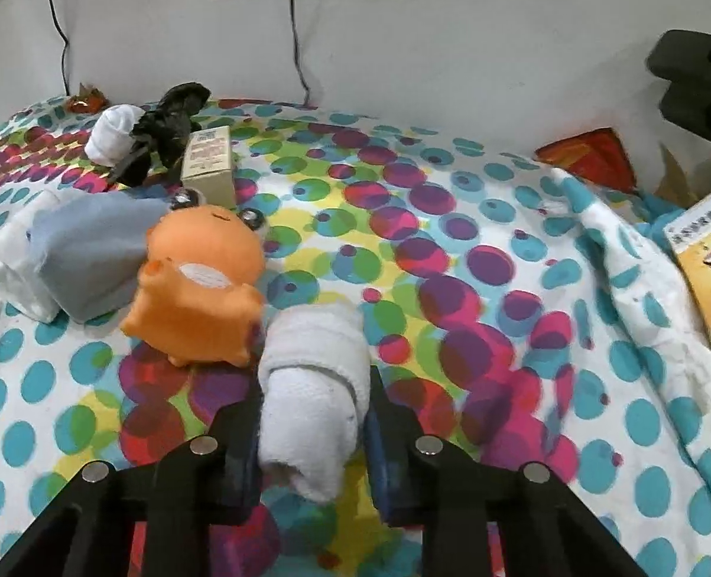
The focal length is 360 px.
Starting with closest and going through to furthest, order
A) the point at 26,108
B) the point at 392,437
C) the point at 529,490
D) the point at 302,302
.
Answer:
the point at 529,490, the point at 392,437, the point at 302,302, the point at 26,108

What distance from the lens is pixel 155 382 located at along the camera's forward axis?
13.0 centimetres

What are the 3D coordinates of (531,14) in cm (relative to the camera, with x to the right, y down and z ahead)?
(13.1, -19.0, 18.0)

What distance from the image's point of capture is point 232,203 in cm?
19.8

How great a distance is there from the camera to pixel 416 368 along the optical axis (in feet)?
0.468

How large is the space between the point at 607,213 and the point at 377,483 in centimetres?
17.8

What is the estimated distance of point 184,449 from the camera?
2.77 inches

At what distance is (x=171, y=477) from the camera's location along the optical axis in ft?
0.199

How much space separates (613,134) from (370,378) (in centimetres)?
26.8

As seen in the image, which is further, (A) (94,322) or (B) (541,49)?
(B) (541,49)

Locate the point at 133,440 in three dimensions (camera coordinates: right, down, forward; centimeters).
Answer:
(-8.4, 6.0, 11.3)

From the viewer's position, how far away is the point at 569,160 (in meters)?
0.244

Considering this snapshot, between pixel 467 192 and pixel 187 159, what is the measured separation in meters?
0.175

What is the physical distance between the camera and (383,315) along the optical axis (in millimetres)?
159

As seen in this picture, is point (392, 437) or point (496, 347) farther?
point (496, 347)

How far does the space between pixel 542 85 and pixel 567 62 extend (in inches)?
1.14

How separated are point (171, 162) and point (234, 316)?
5.65 inches

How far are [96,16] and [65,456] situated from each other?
44.7cm

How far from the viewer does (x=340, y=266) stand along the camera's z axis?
175 mm

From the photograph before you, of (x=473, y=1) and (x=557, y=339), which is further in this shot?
(x=473, y=1)

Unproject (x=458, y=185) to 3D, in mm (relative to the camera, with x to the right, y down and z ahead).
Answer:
(69, -67, 226)

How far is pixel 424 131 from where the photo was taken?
10.75 inches

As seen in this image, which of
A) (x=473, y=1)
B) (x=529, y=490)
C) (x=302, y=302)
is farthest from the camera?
(x=473, y=1)
